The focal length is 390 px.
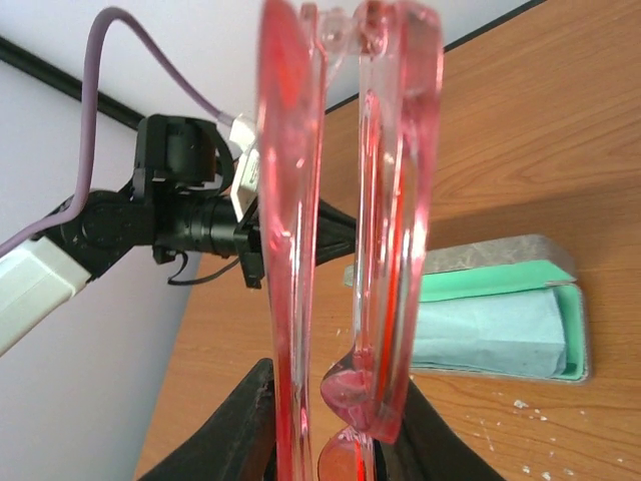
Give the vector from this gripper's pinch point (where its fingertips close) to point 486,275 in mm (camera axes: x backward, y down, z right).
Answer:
(-166, -8, 110)

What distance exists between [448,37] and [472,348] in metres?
0.381

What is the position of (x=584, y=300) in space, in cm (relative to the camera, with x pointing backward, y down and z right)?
(-26.2, 4.2, 17.9)

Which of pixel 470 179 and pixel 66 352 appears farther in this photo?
pixel 66 352

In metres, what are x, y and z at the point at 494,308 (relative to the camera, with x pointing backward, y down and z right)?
(-0.309, 0.055, 0.138)

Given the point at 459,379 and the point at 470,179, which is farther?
the point at 470,179

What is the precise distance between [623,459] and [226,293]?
1.771ft

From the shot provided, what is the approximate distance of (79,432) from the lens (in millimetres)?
672

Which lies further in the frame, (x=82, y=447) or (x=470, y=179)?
(x=82, y=447)

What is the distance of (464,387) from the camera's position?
307 millimetres

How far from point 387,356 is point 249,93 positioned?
667mm

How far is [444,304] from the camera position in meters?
0.338

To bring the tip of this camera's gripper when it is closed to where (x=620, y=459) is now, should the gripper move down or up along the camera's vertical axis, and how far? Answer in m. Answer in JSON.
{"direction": "down", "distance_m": 0.096}

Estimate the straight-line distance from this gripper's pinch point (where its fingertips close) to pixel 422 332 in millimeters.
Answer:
277

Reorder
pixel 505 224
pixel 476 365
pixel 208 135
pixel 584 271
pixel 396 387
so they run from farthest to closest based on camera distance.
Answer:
1. pixel 208 135
2. pixel 505 224
3. pixel 476 365
4. pixel 584 271
5. pixel 396 387

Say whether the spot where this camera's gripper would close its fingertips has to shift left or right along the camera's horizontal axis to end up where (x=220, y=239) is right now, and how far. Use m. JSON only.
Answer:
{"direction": "left", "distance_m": 0.090}

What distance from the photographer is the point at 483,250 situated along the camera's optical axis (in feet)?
0.817

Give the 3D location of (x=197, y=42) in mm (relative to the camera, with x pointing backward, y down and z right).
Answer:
(-576, -290, -181)

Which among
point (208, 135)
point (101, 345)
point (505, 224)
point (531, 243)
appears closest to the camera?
point (531, 243)

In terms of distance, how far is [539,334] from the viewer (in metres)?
0.274

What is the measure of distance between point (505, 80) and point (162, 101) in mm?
603

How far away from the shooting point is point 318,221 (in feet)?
1.122

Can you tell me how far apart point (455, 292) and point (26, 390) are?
0.699m

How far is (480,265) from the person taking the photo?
248mm

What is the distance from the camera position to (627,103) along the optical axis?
295mm

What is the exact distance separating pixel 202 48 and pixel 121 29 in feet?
0.408

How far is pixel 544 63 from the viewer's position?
363 mm
